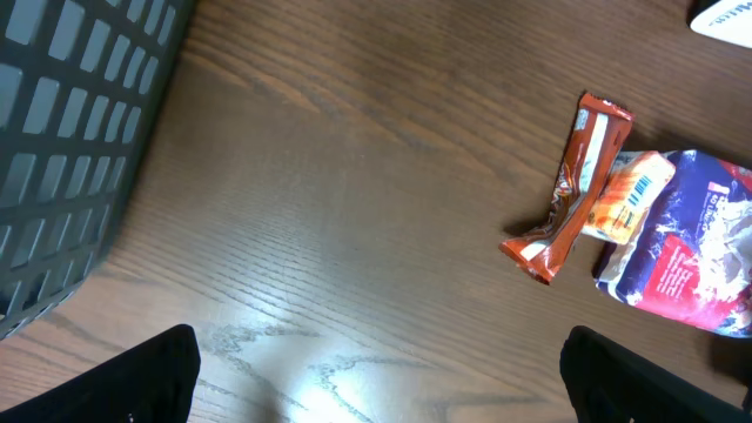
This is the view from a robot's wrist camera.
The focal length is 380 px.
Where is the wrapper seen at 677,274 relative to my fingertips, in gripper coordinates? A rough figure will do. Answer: Right: 9 inches, down: 4 inches and forward: 7 inches
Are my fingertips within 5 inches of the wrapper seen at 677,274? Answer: No
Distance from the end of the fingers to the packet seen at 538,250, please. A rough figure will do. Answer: 10 inches
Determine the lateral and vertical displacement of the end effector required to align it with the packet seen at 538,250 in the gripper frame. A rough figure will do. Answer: Right: 5 inches and down: 4 inches
